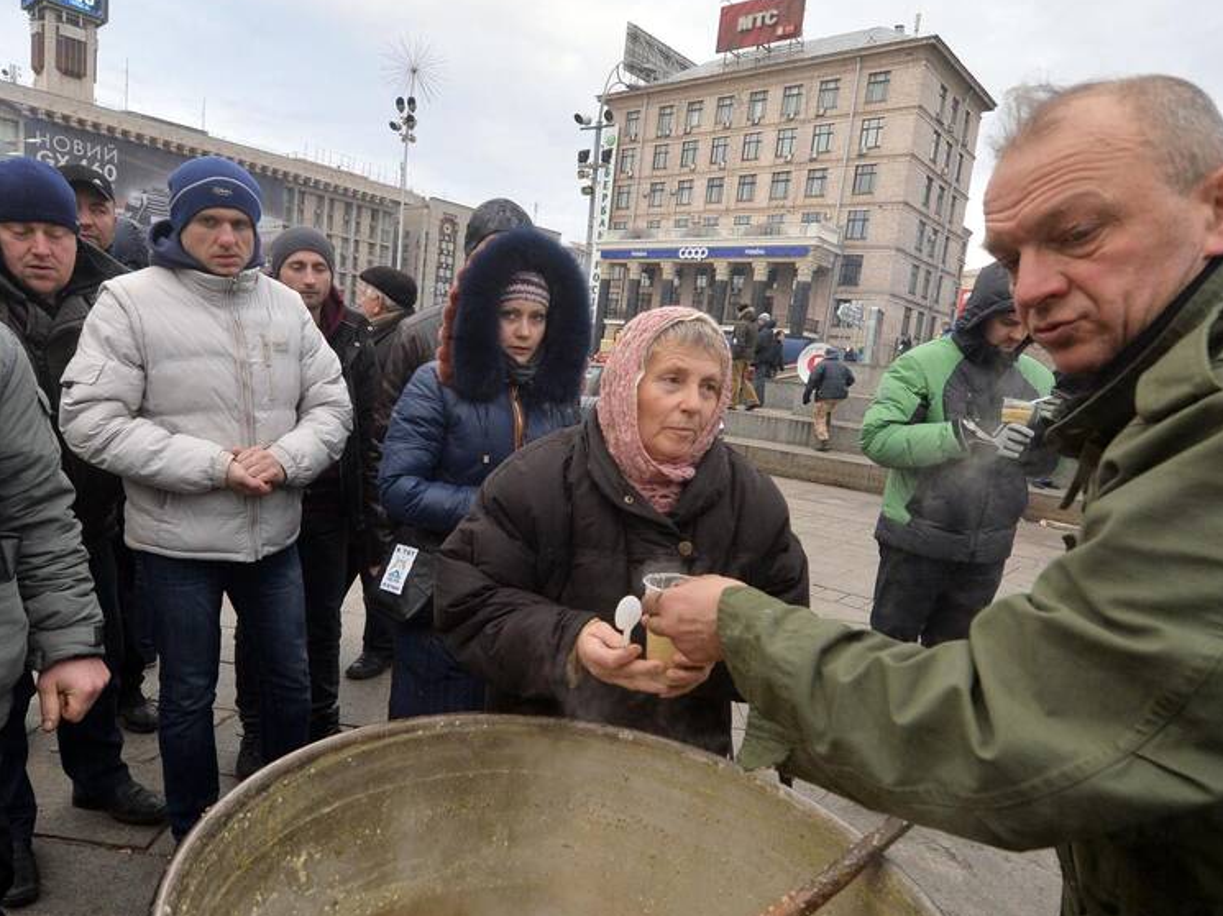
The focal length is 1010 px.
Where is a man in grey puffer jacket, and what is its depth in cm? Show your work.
Location: (212, 458)
Opposite edges: (197, 158), (207, 808)
Size in pixels = √((207 − 197)² + (808 − 158)²) = 650 px
Physical size ≈ 172.0 cm
Distance from the camera = focal length × physical size ÷ size in pixels = 1010 × 172.0 ÷ 650 = 267.3 cm
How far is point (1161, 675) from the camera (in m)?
1.17
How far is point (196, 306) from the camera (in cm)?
264.1
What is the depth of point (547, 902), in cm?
215.1
